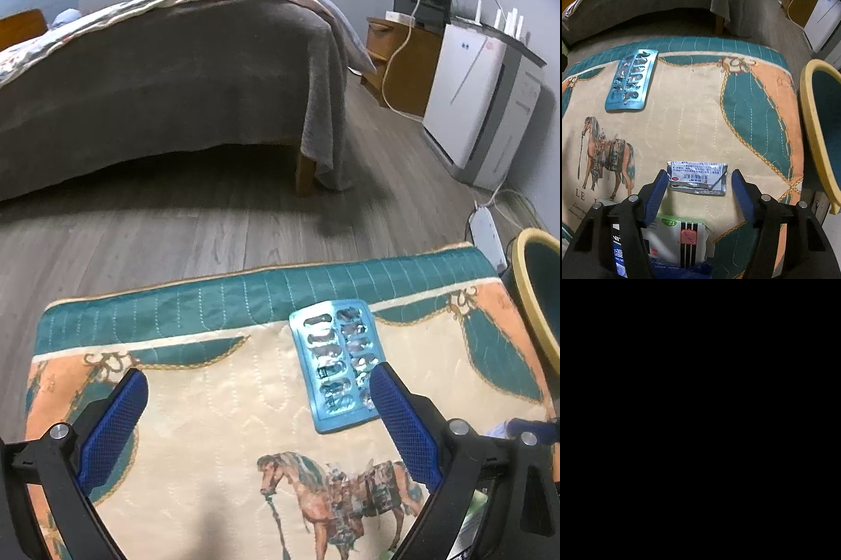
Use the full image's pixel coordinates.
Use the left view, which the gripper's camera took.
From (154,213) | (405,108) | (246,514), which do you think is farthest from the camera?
(405,108)

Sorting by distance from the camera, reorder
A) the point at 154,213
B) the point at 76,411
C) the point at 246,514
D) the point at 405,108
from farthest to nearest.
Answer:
the point at 405,108, the point at 154,213, the point at 76,411, the point at 246,514

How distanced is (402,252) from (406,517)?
558mm

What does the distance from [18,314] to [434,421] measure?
0.754 metres

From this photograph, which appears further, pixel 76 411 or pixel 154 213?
pixel 154 213

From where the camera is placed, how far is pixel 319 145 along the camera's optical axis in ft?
1.667

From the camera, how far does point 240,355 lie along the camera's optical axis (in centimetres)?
21.2

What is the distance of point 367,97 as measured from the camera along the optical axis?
1.316 meters

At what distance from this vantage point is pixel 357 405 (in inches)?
7.55

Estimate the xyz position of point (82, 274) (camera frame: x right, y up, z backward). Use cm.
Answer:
(-43.5, 1.6, -52.7)

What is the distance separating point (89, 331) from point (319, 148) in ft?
1.606

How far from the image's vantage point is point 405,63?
3.267ft

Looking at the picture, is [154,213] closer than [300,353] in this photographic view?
No

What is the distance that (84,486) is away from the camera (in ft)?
0.152

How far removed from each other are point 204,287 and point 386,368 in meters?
0.175

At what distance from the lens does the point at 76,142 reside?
0.530m

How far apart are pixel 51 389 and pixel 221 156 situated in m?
0.781

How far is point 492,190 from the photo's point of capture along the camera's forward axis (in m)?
0.845

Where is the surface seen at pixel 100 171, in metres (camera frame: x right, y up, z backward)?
(-0.575, 0.361, -0.754)

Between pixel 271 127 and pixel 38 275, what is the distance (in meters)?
0.645

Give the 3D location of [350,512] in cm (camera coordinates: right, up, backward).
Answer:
(5.4, -16.4, -15.0)

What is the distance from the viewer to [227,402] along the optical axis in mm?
194
